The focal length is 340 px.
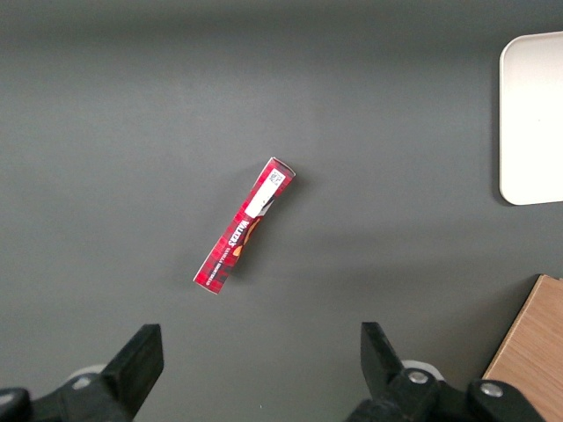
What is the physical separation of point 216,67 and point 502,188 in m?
0.50

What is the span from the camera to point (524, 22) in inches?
20.32

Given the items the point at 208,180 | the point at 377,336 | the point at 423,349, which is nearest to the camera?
the point at 377,336

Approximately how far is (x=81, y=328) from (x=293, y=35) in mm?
607

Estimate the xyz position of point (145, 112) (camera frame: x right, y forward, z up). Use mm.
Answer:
(-218, 536, 163)

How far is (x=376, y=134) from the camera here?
542 mm

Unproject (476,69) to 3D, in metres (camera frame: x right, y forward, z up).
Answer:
(0.299, 0.526, 0.228)

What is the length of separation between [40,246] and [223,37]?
1.498 ft

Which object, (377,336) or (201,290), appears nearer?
(377,336)

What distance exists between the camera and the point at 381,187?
1.826ft

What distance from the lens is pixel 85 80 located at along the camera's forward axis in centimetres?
52.8

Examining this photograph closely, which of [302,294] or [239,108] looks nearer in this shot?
[239,108]

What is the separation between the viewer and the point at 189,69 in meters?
0.53

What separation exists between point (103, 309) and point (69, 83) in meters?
0.38

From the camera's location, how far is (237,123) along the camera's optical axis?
539 millimetres

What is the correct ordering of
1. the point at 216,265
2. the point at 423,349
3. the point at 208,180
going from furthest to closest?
the point at 423,349, the point at 208,180, the point at 216,265

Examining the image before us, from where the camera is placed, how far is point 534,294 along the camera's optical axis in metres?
0.57

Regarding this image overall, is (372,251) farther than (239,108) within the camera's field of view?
Yes

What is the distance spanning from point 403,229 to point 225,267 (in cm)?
29.8

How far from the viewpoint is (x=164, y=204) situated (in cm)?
56.1

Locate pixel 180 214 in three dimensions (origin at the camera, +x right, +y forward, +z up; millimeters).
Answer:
(-171, 564, 1)

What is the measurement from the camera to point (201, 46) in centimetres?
51.8

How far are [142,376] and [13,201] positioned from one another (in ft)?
1.96
